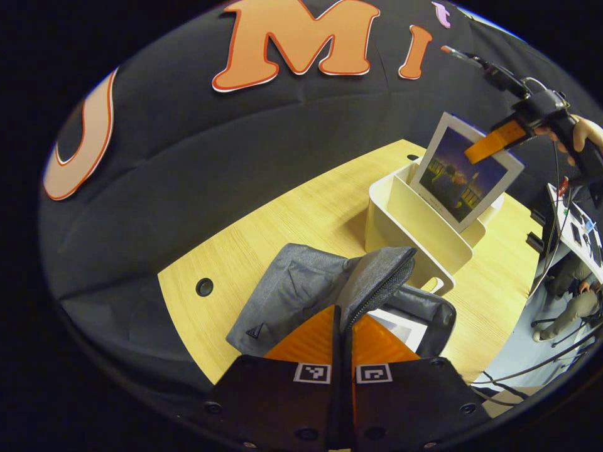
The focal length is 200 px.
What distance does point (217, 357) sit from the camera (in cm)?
33.8

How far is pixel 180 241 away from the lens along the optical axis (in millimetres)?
486

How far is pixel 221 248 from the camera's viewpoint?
20.97 inches

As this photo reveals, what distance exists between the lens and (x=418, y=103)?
0.598 m

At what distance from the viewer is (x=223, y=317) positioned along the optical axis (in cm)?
40.2

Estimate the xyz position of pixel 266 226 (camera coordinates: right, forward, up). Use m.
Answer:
(-0.101, 0.561, -0.003)

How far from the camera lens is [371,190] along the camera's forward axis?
0.342 metres

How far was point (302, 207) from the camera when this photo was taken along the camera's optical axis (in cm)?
59.1

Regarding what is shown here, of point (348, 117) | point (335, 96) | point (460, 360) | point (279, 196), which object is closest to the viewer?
point (460, 360)

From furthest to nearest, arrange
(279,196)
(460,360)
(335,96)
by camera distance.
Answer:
(279,196)
(335,96)
(460,360)

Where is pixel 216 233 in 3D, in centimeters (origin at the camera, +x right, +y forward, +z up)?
(-25.6, 56.4, -2.3)

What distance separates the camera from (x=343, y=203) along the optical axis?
22.82 inches

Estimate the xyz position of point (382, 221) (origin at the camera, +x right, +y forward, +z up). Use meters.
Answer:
(0.146, 0.343, 0.010)

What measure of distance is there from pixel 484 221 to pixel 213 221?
2.395ft

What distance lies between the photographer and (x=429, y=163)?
300mm

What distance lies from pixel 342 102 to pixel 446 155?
0.328 m

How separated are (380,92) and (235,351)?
0.887 metres

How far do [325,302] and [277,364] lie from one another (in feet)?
1.066

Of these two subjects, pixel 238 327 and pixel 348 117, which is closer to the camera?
pixel 238 327

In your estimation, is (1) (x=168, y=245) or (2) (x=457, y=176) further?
(1) (x=168, y=245)

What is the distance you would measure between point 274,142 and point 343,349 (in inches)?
18.56

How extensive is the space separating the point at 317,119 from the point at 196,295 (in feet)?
1.969

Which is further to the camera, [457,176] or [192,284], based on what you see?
[192,284]
